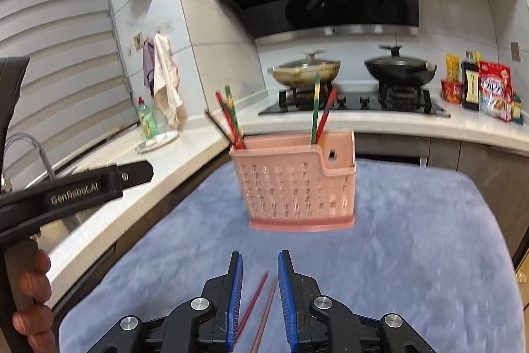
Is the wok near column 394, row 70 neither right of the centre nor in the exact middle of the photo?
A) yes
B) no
B
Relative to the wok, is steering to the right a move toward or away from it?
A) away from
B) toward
B
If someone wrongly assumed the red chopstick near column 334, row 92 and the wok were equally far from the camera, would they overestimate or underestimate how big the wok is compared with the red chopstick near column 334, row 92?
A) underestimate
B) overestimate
A
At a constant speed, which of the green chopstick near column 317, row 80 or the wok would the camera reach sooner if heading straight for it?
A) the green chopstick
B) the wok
A
